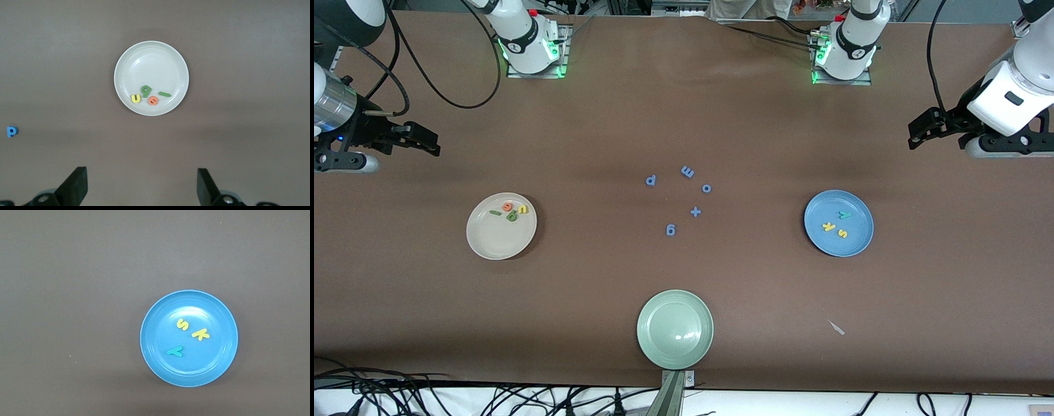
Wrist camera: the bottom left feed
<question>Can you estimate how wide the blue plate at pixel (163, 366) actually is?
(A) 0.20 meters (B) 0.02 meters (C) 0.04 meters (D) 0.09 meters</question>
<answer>A</answer>
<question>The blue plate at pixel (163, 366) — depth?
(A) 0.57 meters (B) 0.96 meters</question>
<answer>A</answer>
